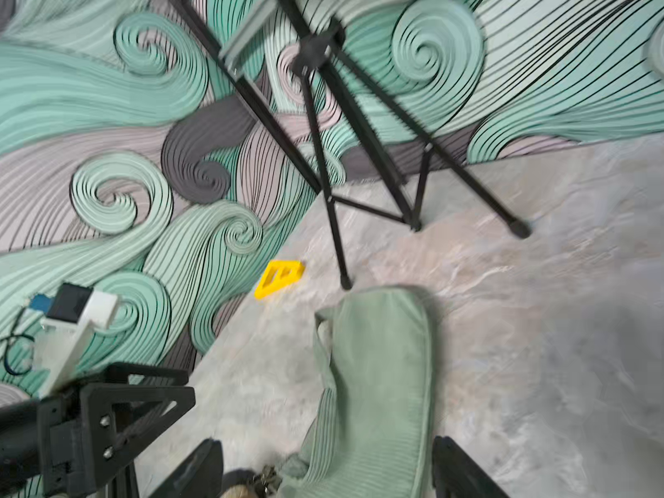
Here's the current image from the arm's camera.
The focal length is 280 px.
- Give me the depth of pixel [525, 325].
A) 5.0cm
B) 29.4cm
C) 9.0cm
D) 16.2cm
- B)
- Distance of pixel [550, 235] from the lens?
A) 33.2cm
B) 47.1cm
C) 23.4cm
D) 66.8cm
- A)
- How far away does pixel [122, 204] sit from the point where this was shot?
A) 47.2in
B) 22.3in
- B)
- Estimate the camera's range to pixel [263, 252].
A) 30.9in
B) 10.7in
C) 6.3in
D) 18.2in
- A)
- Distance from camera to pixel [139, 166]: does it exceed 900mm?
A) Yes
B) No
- B)
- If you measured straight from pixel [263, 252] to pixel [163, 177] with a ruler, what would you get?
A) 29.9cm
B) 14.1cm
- A)
